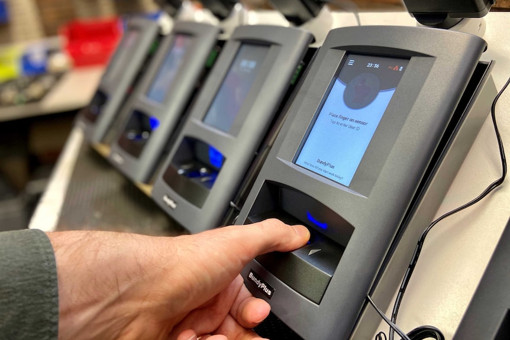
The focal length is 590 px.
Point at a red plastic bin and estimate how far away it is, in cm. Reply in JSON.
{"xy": [92, 40], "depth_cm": 162.0}
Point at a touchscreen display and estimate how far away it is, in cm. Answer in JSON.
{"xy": [351, 116], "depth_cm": 49.2}
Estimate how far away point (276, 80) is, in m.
0.587
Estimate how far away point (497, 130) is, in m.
0.469
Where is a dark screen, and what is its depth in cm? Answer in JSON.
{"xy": [235, 86], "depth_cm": 63.7}
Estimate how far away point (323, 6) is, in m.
0.635
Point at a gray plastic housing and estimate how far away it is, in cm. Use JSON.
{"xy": [241, 132], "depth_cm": 59.0}
